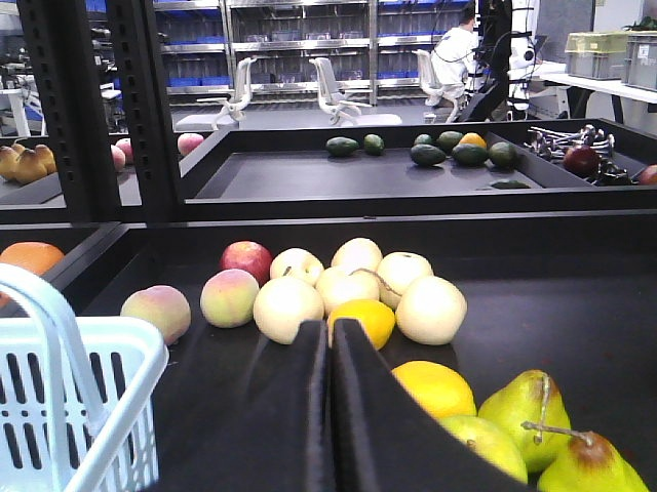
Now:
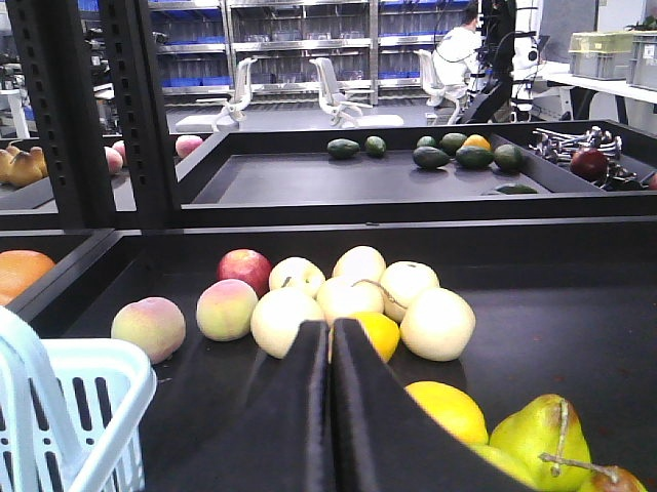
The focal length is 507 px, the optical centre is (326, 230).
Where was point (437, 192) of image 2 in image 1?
[433, 187]
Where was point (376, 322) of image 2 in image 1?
[372, 308]
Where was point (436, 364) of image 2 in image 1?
[429, 347]
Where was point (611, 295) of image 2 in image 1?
[598, 285]
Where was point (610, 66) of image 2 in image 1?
[606, 65]
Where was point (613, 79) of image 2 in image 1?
[609, 79]
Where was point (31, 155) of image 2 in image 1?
[36, 152]
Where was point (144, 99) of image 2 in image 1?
[149, 97]
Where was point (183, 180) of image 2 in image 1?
[186, 176]
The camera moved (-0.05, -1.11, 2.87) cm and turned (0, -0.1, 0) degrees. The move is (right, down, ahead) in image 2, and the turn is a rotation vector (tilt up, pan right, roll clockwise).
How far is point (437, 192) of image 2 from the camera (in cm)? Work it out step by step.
Same point in image 1: (433, 187)
Lens distortion: small
Corrected for the turn = (433, 187) rotated by (0, 0.1, 0) degrees = (434, 187)
Shift in y = 187 - 192 = -5 px, too small to triangulate
Estimated depth ≈ 114.1 cm
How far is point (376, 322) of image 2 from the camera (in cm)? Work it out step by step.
Same point in image 1: (372, 308)
Lens distortion: small
Corrected for the turn = (372, 308) rotated by (0, 0.1, 0) degrees = (373, 308)
Shift in y = 308 - 322 = -14 px
Pixels from centre = 308 - 230 = 78 px
Depth = (focal length * move down - pixels from centre * move ahead) / shift = (507 * (-1.11) - 78 * 2.87) / (-14) = (-562.77 - 223.86) / (-14) = -786.63 / (-14) = 56.2 cm
